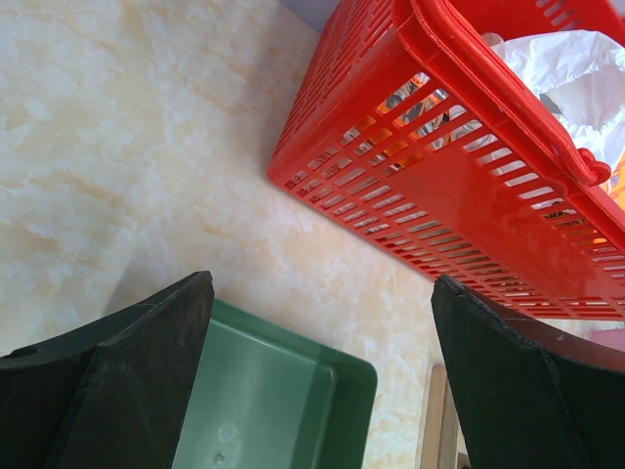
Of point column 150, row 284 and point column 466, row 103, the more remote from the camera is point column 150, row 284.
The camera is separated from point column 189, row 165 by thirty-four centimetres.
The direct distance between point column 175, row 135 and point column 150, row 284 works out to thirteen centimetres.
